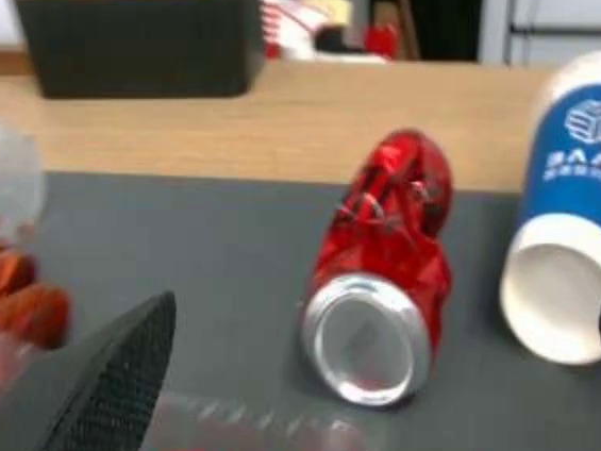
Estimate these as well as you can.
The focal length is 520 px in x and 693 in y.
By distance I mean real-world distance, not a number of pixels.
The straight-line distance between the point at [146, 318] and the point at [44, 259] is 277mm.
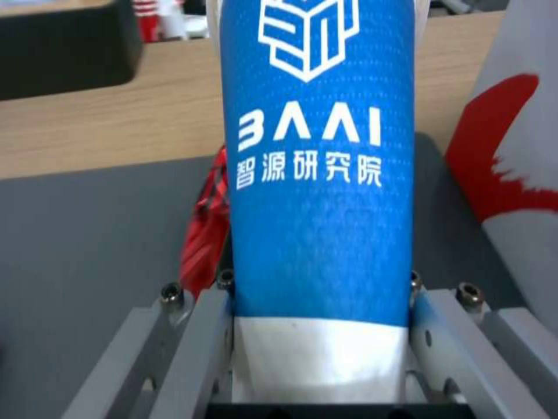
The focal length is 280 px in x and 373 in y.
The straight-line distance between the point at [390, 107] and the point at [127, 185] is 277mm.
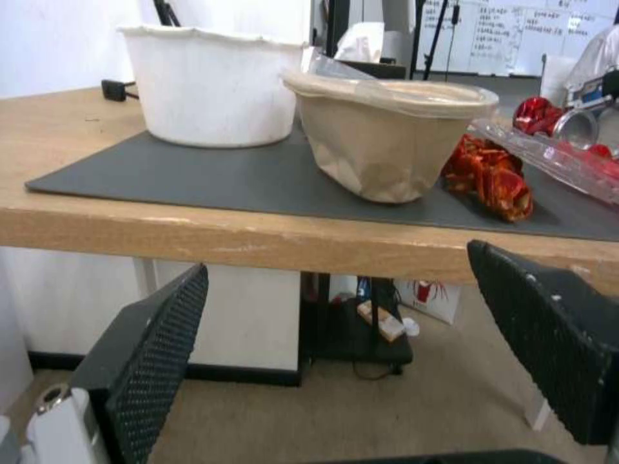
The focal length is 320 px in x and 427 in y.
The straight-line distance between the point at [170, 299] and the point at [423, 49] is 2717mm.
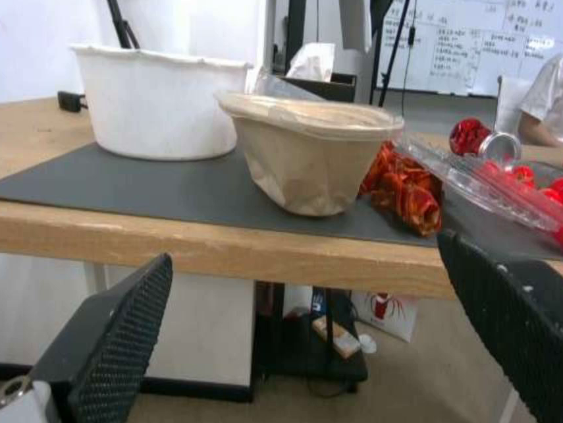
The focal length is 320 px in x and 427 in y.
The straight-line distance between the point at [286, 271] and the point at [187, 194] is 123mm.
